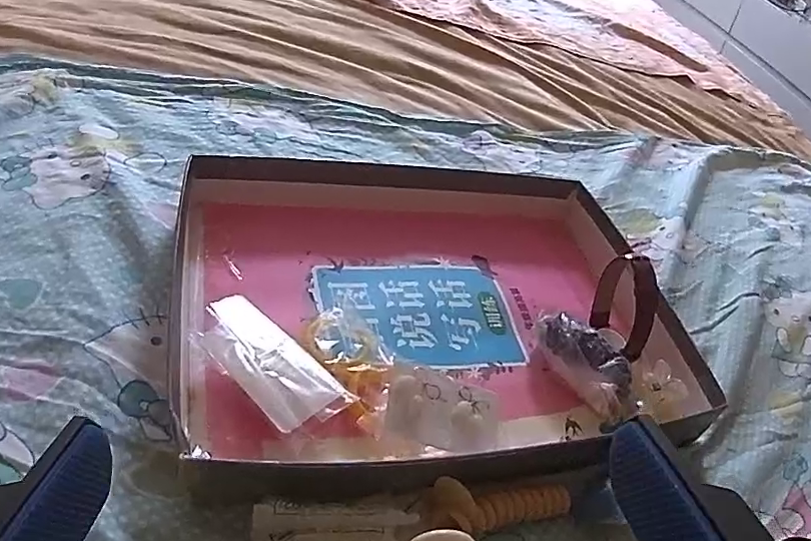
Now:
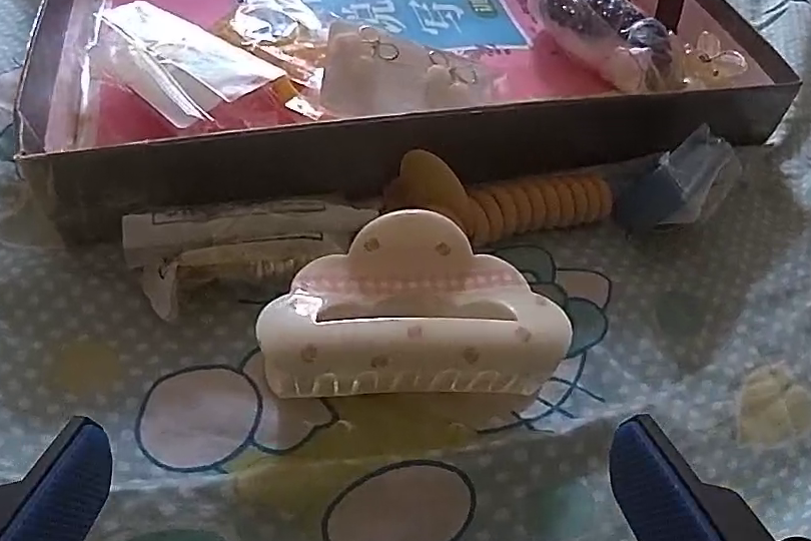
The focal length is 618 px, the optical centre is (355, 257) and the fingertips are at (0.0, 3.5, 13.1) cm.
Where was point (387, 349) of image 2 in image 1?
out of view
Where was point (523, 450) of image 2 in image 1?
out of view
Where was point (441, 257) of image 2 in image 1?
out of view
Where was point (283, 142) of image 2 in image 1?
[363, 468]
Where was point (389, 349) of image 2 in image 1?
out of view
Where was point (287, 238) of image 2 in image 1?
[362, 531]
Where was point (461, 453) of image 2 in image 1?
out of view
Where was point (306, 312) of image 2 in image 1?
out of view
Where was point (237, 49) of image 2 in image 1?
[320, 366]
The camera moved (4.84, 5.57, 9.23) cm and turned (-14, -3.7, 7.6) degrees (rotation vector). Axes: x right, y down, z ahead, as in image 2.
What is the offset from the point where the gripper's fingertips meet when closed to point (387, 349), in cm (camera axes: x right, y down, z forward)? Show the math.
Match in image 1: out of view, so can't triangulate
Estimated depth ~ 14.0 cm
Right of the camera = (x - centre x) * depth / focal length = (387 - 355) * 14.0 / 618 = 0.7 cm
Down from the camera = (y - centre y) * depth / focal length = (349 - 257) * 14.0 / 618 = 2.1 cm
Offset = (right, down, depth) - fingertips = (0.7, 2.1, 14.0) - (0.0, 3.5, 13.1) = (0.7, -1.4, 0.9) cm
Would closing now pinch that exact spot? maybe
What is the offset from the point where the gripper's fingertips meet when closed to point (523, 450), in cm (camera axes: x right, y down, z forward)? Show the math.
Match in image 1: out of view, so can't triangulate
Estimated depth ~ 14.4 cm
Right of the camera ~ 4.1 cm
Down from the camera ~ 4.8 cm
Offset = (right, down, depth) - fingertips = (4.1, 4.8, 14.4) - (0.0, 3.5, 13.1) = (4.1, 1.3, 1.3) cm
Would closing now pinch that exact spot? maybe
